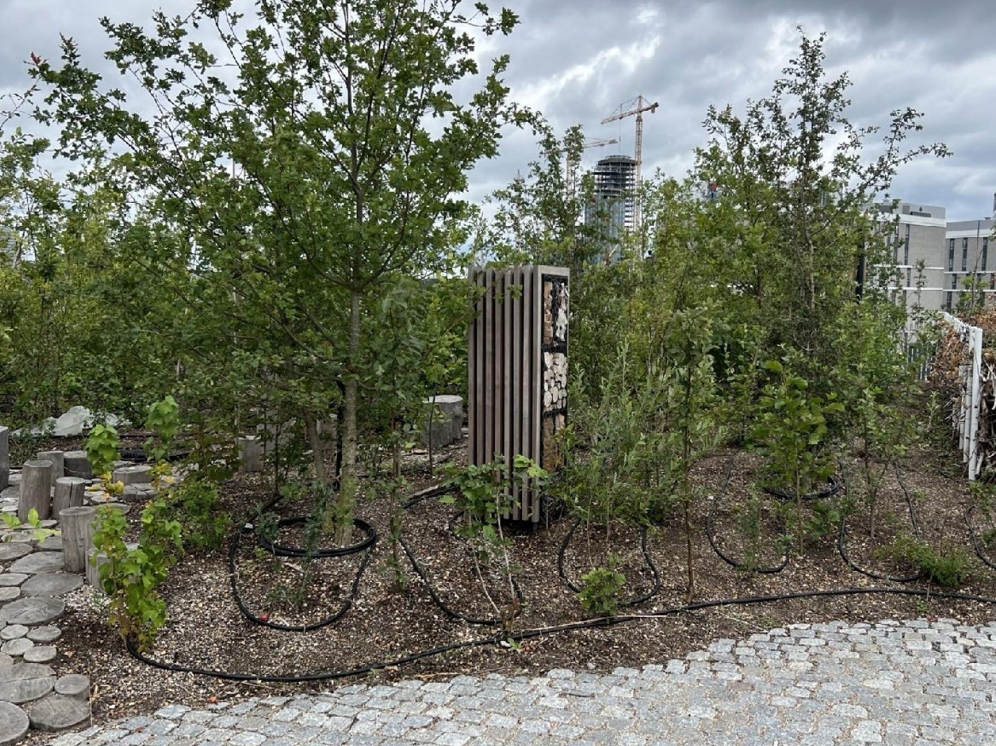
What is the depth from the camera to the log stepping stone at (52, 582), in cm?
429.3
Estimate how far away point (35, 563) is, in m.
4.586
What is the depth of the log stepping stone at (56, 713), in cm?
312.1
